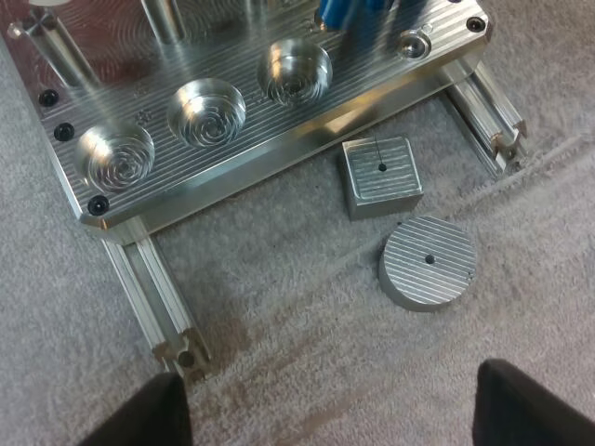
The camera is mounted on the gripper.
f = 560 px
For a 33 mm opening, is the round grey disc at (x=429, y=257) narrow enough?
No

